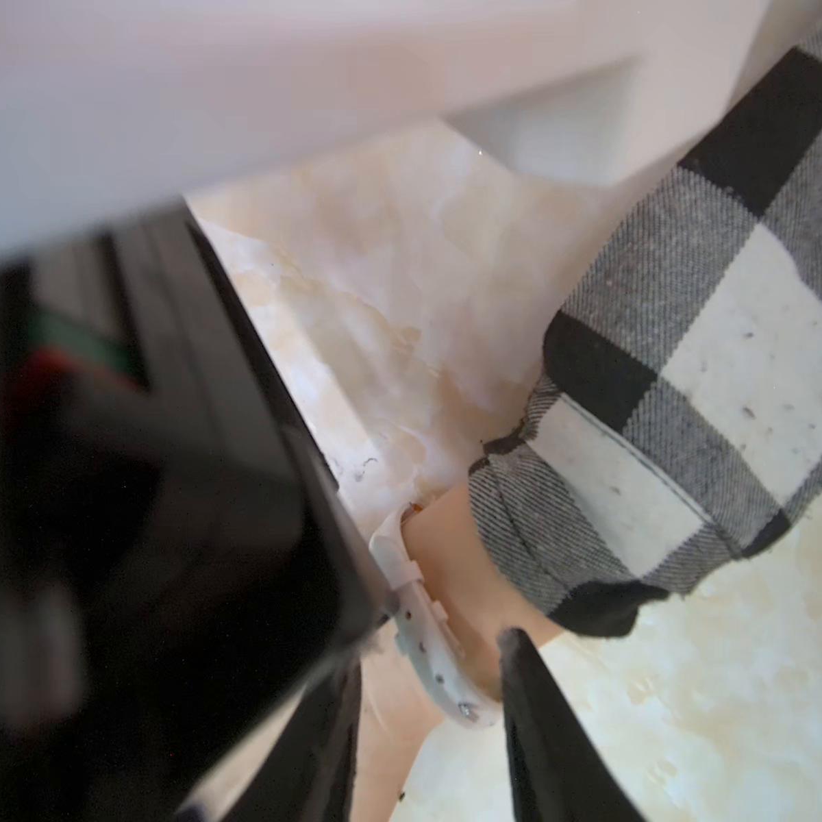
<question>Say how far the tool tip is from the plaid sleeve located at x=794, y=283. Reply in plain English.</question>
<answer>11.0 centimetres, roughly.</answer>
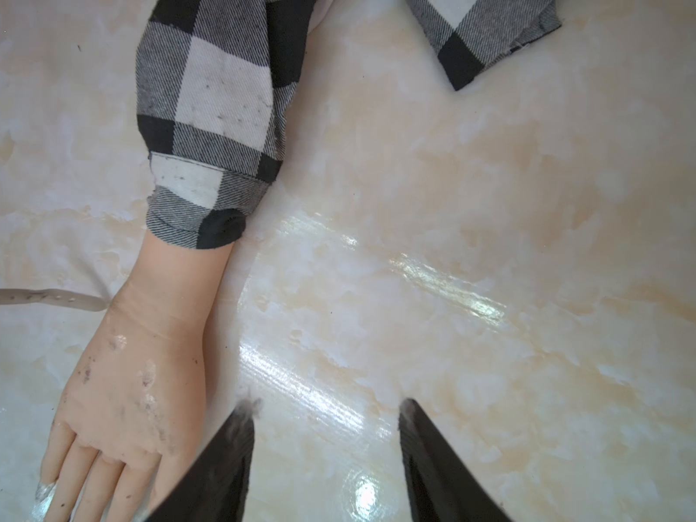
<question>Say how far the tool tip is from the plaid sleeve located at x=221, y=51. Reply in plain English.</question>
<answer>15.3 centimetres, roughly.</answer>
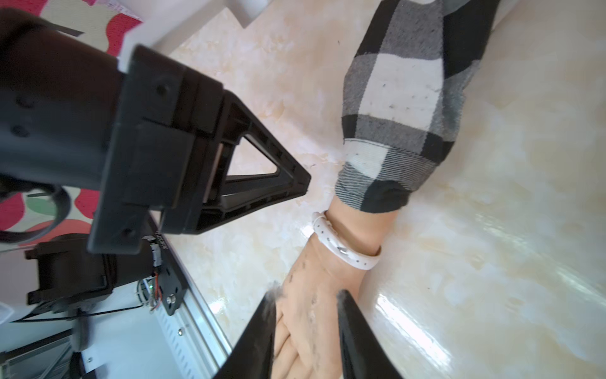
<question>Say how far the tool tip is from the plaid sleeve located at x=413, y=67. Reply in plain English.</question>
<answer>13.0 centimetres, roughly.</answer>
